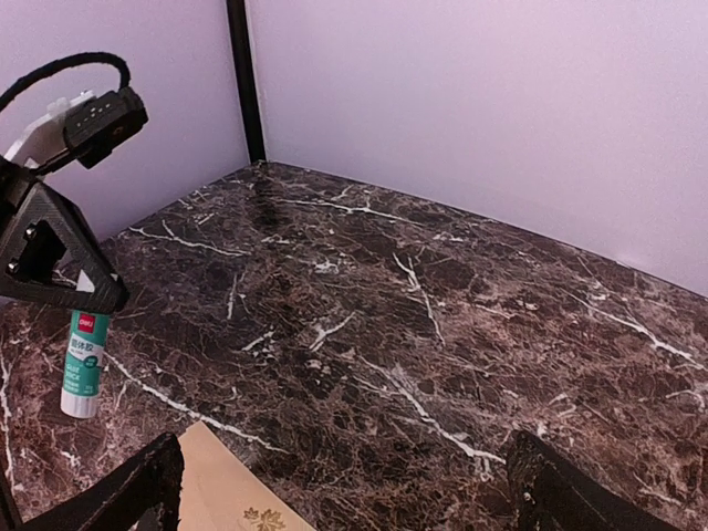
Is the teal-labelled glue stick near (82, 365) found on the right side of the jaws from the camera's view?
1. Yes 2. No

2

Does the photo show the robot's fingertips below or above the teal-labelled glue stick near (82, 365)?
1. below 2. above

1

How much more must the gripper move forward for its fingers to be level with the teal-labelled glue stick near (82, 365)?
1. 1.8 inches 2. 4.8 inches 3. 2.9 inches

3

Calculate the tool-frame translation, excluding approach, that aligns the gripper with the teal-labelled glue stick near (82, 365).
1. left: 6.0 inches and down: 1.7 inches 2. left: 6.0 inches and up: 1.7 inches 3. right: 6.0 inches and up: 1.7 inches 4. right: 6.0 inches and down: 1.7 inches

1

